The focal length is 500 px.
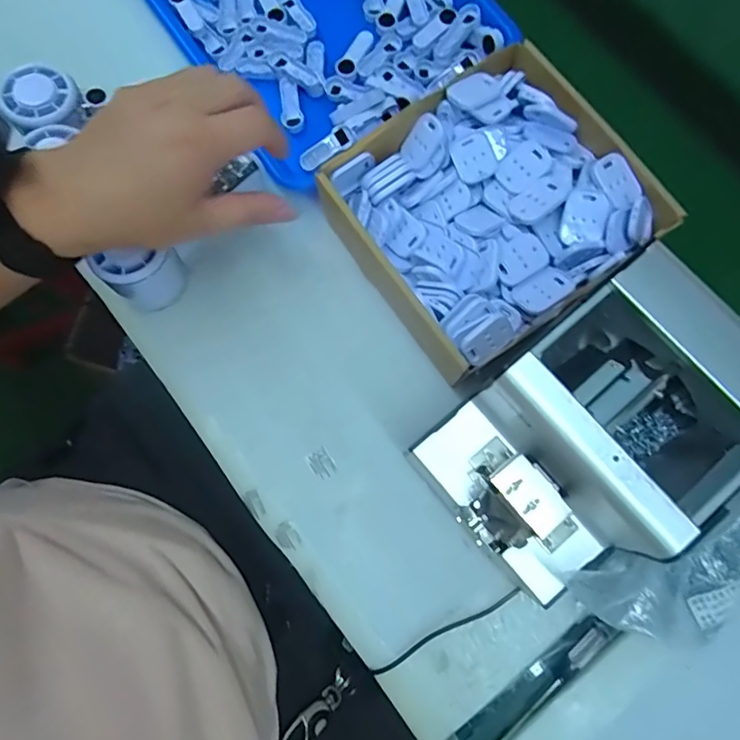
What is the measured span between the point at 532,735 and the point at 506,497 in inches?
7.77

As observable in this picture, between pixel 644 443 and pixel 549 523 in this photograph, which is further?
pixel 644 443

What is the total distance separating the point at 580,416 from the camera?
10.20 inches

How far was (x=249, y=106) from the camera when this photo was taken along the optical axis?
0.30 m

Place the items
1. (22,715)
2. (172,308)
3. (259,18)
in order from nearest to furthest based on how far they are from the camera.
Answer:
(22,715) < (172,308) < (259,18)

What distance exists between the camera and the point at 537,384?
10.36 inches

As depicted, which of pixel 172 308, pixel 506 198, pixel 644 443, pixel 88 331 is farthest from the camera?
pixel 88 331

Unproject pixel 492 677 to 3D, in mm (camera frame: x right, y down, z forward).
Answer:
(88, 222, 362)

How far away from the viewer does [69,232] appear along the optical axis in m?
0.29

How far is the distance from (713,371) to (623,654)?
230 mm

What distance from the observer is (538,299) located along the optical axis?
356 millimetres

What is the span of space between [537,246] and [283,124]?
25.1cm

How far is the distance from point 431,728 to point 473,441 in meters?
0.21

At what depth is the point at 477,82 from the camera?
1.273 ft

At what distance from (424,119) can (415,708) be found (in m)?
0.44

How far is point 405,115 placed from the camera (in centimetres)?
38.0

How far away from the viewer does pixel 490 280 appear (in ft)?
1.17

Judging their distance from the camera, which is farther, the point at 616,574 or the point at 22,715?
the point at 616,574

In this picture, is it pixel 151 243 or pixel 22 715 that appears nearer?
pixel 22 715

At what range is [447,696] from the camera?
360mm

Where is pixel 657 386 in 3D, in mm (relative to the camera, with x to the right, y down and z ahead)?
(158, 9, 276)

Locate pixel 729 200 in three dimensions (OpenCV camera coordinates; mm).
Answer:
(487, -230, 680)

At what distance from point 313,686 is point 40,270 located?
1.277ft
